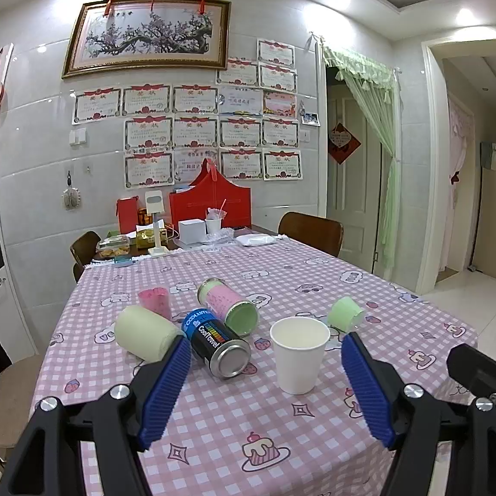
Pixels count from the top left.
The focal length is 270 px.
Side to side, the width of the white paper cup at pixel x=298, y=354 is about 0.060 m.
Looking at the small green cup at pixel x=345, y=312 and the checked tablecloth at pixel x=219, y=438, what sits nearer the lens is the checked tablecloth.
Comparing the white paper cup at pixel x=298, y=354 with the blue can at pixel x=215, y=343, the object at greater depth is the blue can.
The depth of the pink cup at pixel x=155, y=301 is 0.451 m.
Of the pink-and-green can at pixel x=228, y=302 and the pale green cup at pixel x=147, y=339, the one nearer the lens is the pale green cup.
